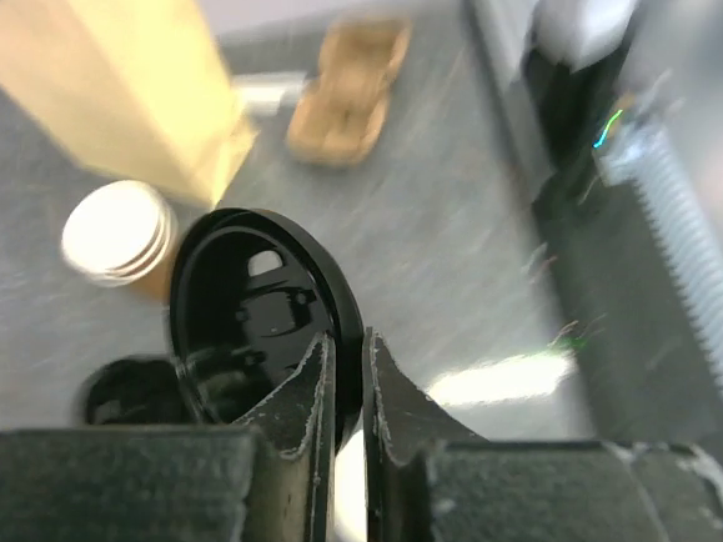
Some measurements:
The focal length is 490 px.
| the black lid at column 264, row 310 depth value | 17.9 cm |
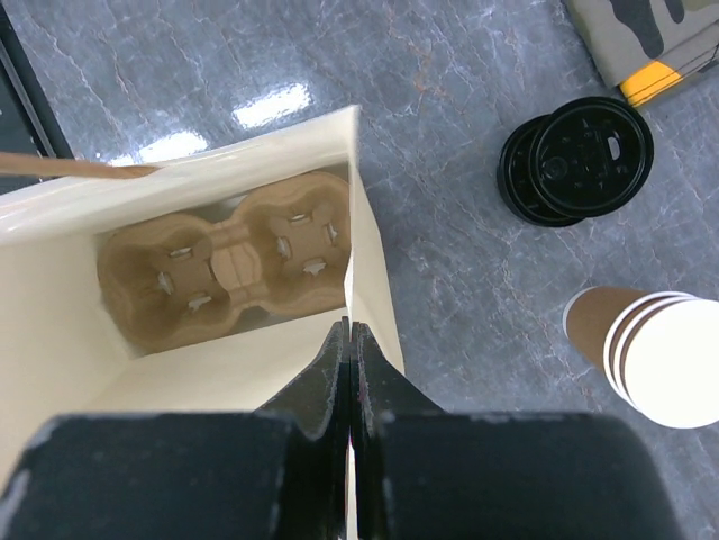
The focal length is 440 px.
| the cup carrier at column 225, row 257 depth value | 33.2 cm |
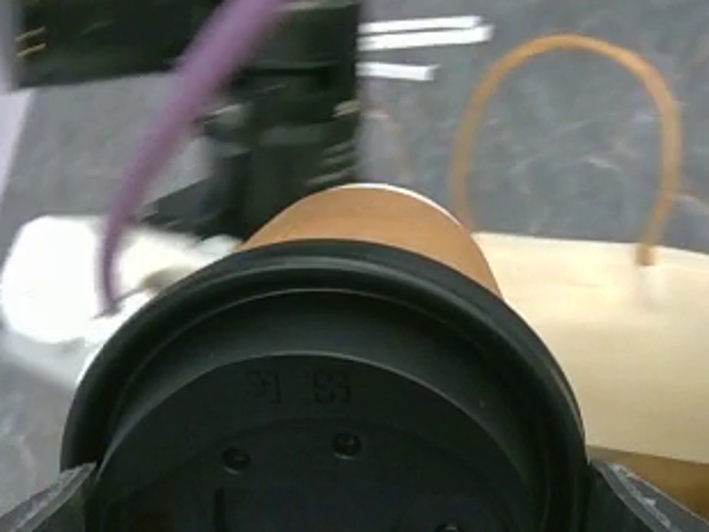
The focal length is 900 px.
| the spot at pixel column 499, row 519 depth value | 12.8 cm |
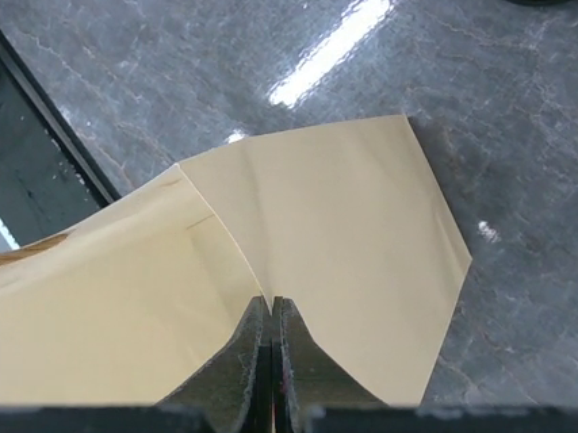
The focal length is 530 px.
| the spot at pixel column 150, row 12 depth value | 43.8 cm |
